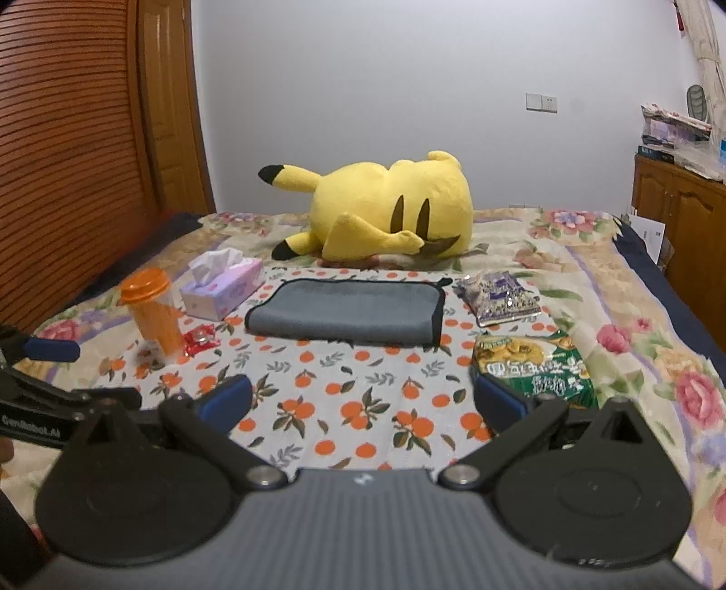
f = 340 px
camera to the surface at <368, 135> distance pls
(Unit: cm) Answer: 164.6 cm
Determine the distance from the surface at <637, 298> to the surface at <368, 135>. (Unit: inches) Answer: 59.6 in
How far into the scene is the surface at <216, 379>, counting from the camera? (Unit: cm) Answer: 42.2 cm
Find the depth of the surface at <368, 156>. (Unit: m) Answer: 1.703 m
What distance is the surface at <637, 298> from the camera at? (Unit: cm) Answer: 53.7 cm
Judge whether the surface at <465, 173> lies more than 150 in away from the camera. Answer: No
